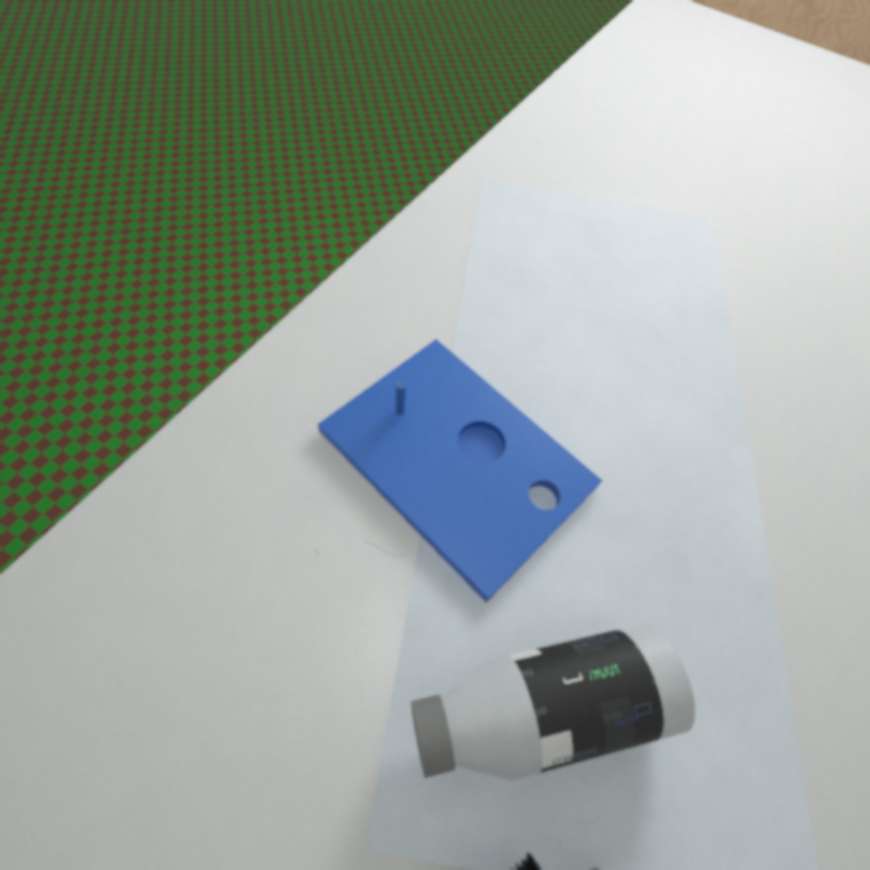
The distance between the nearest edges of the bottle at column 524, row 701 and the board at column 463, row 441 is 3.1 cm.
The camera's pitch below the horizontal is 60 deg.
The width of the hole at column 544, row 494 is 1.9 cm.
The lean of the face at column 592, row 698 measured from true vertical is 87 deg.
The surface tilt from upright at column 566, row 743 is 52 deg.
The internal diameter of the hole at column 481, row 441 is 2.9 cm.
